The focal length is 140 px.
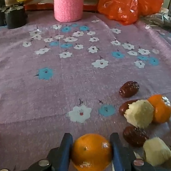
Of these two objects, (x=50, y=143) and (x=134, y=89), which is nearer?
(x=50, y=143)

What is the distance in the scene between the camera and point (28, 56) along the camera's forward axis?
0.225 meters

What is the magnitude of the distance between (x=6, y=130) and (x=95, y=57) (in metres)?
0.172

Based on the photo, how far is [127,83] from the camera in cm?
17.1

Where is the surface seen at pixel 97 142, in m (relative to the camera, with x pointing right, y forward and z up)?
(0.009, 0.095, -0.041)

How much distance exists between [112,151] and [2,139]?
0.377 feet

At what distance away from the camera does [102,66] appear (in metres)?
0.213

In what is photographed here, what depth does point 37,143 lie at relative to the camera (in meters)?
0.124

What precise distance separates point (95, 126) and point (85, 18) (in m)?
0.316

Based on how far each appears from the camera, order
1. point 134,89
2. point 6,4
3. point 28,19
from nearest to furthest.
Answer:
point 134,89 → point 6,4 → point 28,19

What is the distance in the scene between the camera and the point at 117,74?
0.664 ft

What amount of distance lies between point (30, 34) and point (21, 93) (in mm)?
178

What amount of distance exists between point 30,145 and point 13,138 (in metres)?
0.022

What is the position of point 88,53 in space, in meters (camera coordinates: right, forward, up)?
(0.005, 0.235, 0.056)

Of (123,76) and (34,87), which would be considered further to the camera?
(123,76)

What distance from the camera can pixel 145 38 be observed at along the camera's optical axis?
11.77 inches

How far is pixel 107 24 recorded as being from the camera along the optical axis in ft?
1.091

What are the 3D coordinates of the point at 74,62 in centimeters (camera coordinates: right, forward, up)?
(-1.8, 21.6, 3.7)

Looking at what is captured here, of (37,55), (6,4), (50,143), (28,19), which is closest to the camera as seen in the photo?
(50,143)

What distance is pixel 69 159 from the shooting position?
0.300 feet

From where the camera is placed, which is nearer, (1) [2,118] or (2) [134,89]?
(1) [2,118]

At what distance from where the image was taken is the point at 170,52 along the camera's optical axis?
0.823 feet

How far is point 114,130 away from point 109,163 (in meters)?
0.051
